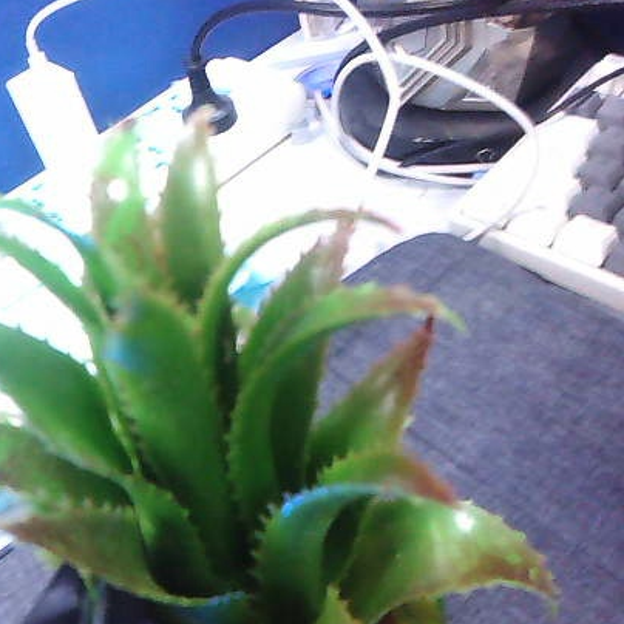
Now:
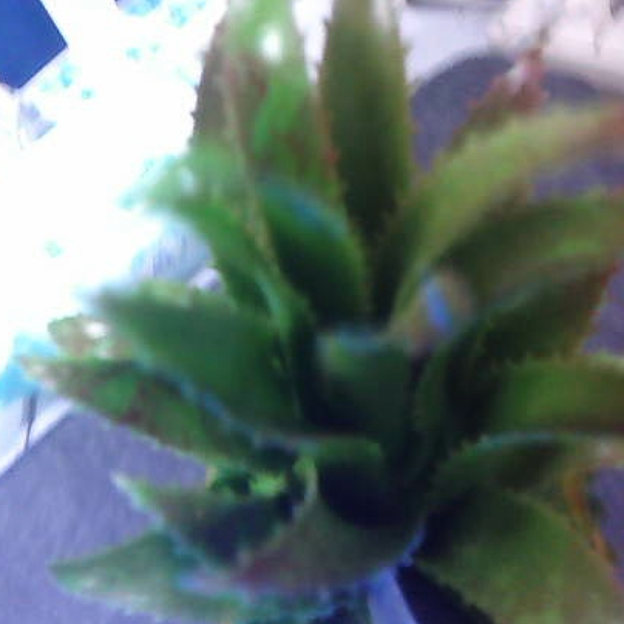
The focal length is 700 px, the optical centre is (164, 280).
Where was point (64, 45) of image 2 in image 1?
[42, 167]
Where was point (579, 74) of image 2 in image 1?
[536, 270]
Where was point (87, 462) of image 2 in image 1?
out of view
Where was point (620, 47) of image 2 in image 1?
[576, 249]
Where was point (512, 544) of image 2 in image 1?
on the gripper
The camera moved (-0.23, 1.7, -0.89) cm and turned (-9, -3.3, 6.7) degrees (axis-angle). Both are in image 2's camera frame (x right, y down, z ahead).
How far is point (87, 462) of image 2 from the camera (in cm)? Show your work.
Match in image 1: out of view, so can't triangulate
Depth ≈ 30.8 cm
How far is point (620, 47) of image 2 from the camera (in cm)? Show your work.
Match in image 1: (576, 249)
Lens distortion: small
Corrected for the turn = (576, 249) rotated by (9, 3.3, -6.7) degrees = (630, 80)
Shift in y = 80 - 47 = 33 px
Pixels from centre = 80 - 280 = -200 px
Depth = (focal length · move down - pixels from centre · move ahead) / shift = (700 · 1.7 - (-200) · (-0.89)) / 33 = (1190 - 178) / 33 = 1012 / 33 = 30.7 cm
